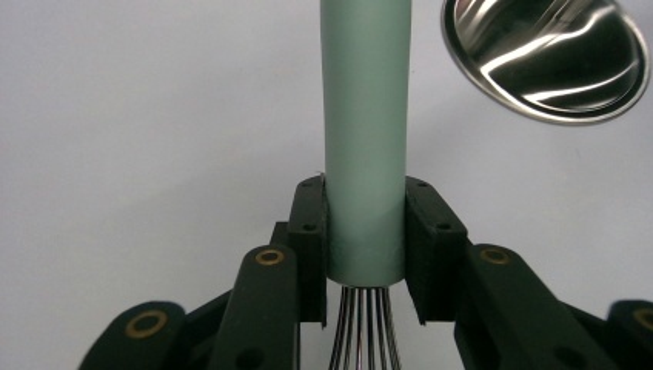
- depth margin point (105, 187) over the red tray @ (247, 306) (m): Not visible.
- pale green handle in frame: True.
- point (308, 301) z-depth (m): 0.08
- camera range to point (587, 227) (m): 0.19
